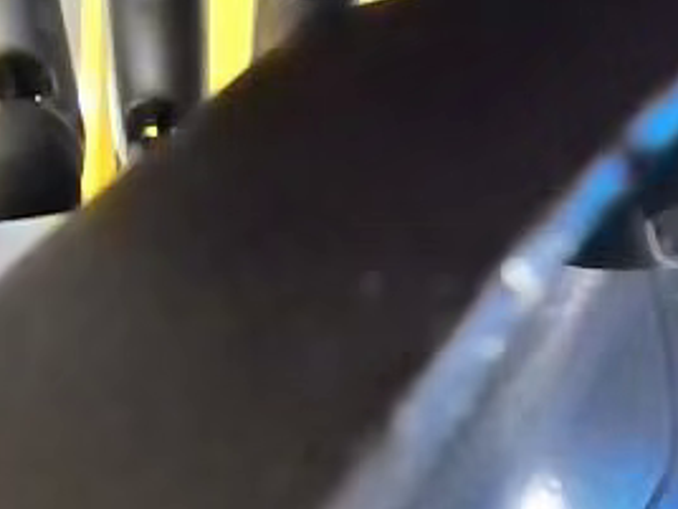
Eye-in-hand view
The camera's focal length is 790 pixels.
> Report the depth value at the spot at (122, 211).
6.8 centimetres.
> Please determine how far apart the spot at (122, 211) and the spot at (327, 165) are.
1.8 centimetres.
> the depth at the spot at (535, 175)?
6.6 centimetres.
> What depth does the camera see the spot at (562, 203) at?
6.2 centimetres.
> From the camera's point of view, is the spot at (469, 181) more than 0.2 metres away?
No.
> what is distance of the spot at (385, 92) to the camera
7.6 centimetres.
